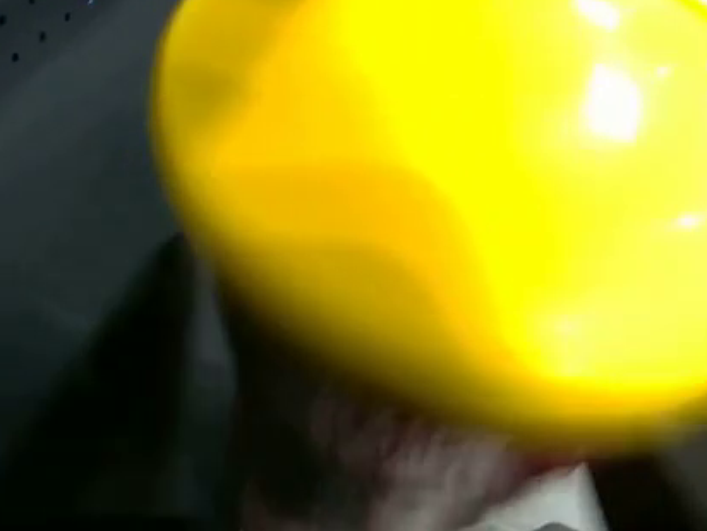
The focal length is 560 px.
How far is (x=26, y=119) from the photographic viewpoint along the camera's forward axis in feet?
1.059

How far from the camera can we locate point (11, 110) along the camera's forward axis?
326mm

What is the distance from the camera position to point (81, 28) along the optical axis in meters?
0.380

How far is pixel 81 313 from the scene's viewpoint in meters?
0.256

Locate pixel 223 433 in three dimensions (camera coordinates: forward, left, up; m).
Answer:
(0.234, 0.055, -0.071)

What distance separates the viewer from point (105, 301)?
0.262m

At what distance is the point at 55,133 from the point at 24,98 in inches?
1.51

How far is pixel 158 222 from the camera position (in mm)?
293

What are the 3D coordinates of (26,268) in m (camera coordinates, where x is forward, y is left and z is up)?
(0.265, 0.158, -0.002)

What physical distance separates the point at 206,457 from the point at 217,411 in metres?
0.021

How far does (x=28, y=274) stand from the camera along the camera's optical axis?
0.863 ft

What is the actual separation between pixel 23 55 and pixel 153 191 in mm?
134

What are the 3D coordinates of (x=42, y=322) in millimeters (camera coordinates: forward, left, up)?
(250, 143, -26)

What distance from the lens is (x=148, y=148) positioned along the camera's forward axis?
323 millimetres

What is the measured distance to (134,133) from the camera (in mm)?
329

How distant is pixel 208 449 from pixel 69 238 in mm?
134
